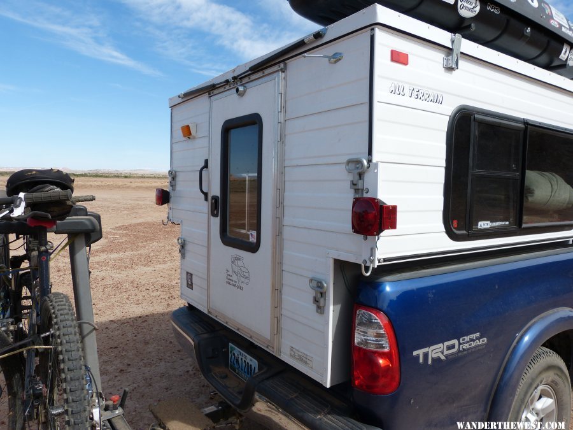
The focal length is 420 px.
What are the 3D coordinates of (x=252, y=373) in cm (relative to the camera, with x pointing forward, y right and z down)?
(285, -23, 107)

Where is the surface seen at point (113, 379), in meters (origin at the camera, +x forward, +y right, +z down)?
(4.11, -1.67, 1.59)

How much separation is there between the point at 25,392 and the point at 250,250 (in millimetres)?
1529

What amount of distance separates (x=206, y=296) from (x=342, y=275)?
5.28 ft

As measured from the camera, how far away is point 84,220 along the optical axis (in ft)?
8.11

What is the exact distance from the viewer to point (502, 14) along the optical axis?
287cm

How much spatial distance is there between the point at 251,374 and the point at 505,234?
190 cm

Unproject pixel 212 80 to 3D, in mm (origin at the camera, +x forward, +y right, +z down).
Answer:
(3340, -584, -1058)

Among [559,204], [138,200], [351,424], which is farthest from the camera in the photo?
[138,200]

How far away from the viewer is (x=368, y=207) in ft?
6.37

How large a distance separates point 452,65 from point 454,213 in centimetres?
80

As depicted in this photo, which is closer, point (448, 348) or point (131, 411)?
point (448, 348)

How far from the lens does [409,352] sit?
2.04 m

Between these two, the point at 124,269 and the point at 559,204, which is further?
the point at 124,269

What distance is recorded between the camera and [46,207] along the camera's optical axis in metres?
2.20

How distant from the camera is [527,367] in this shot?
2.62 m

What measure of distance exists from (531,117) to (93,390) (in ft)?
10.3

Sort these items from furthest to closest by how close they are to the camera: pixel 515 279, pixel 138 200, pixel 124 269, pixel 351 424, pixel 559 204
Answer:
pixel 138 200 → pixel 124 269 → pixel 559 204 → pixel 515 279 → pixel 351 424

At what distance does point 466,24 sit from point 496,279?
1594 millimetres

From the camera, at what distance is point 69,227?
7.91 feet

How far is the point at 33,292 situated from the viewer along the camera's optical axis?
9.13 feet

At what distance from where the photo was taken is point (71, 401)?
187cm

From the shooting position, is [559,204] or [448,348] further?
[559,204]
